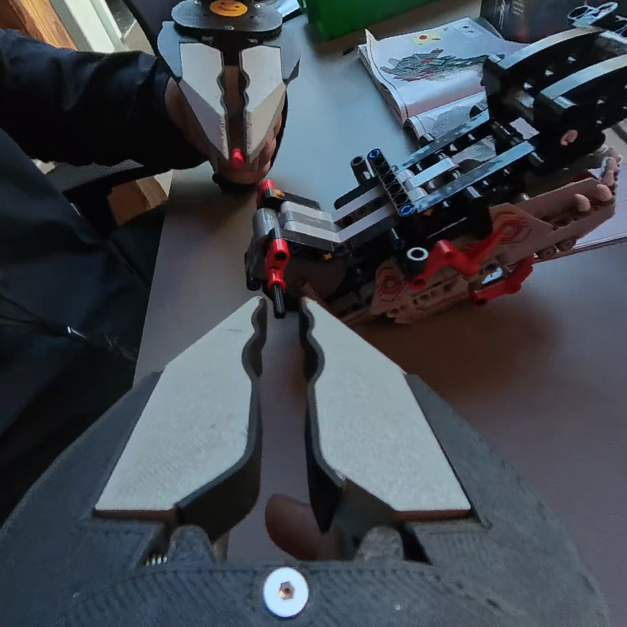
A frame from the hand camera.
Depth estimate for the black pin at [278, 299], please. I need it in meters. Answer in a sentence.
Measured from the camera, the black pin at [278, 299] is 0.149 meters away.
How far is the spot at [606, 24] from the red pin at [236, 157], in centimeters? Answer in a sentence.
Taking depth into account, the spot at [606, 24] and the red pin at [236, 157] are 16.0 centimeters apart.
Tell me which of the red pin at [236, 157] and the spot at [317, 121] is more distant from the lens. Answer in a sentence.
Checking the red pin at [236, 157] against the spot at [317, 121], the farther from the camera turns out to be the spot at [317, 121].
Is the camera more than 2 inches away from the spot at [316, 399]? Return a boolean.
true
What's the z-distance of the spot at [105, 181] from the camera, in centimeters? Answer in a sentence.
From where the picture was taken, the spot at [105, 181] is about 51.1 centimeters away.
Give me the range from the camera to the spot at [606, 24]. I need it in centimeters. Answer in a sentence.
The spot at [606, 24] has a depth from the camera of 16.1 centimeters.
